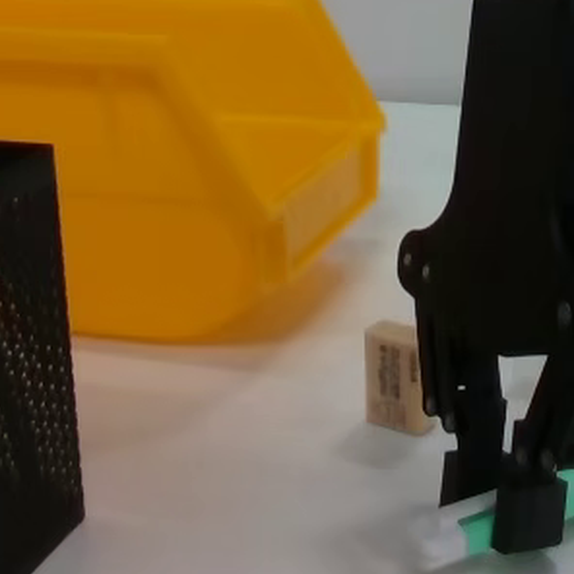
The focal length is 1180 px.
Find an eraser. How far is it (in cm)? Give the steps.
Pixel: (396, 375)
Edges: (400, 322), (400, 431)
Size in pixels = 431 - 322 = 109 px
Actual size ≈ 3.6 cm
Distance = focal length * actual size / size in pixels = 1180 * 3.6 / 109 = 39.0 cm
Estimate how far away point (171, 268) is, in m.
0.43
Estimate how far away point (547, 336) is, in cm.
28.8
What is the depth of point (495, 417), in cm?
31.8
